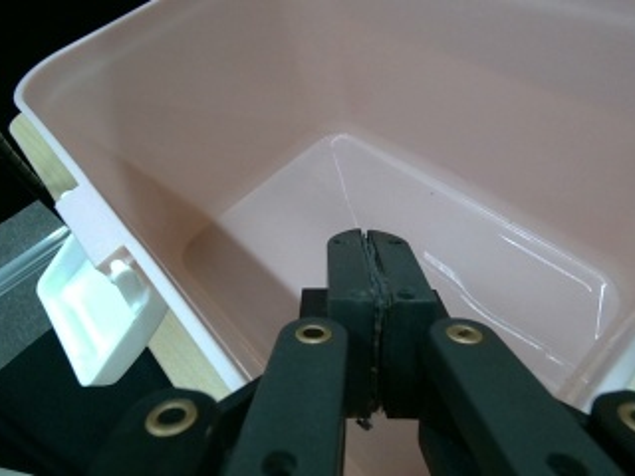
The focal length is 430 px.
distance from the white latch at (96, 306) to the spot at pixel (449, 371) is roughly 0.104 m
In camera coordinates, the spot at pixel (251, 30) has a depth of 0.225 m.
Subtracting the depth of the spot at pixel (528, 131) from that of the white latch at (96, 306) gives -0.058 m.
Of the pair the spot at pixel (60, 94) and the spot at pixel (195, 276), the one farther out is the spot at pixel (195, 276).
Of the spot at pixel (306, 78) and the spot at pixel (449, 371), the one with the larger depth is the spot at pixel (306, 78).
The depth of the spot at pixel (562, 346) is 0.184 m.
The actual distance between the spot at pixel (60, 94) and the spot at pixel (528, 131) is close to 0.200 m.
